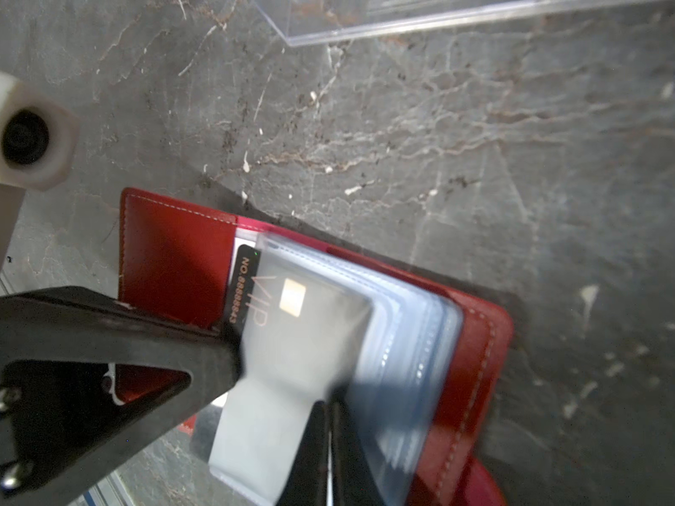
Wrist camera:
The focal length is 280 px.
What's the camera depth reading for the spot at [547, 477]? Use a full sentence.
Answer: The distance from the camera to the spot at [547, 477] is 74 mm.
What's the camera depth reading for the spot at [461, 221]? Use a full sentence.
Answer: The distance from the camera to the spot at [461, 221] is 80 mm.
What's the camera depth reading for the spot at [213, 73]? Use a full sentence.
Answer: The distance from the camera to the spot at [213, 73] is 128 mm.
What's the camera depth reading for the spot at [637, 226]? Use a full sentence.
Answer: The distance from the camera to the spot at [637, 226] is 63 mm.
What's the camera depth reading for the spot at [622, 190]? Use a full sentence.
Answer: The distance from the camera to the spot at [622, 190] is 63 mm.
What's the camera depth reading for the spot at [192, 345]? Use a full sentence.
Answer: The distance from the camera to the spot at [192, 345] is 101 mm.
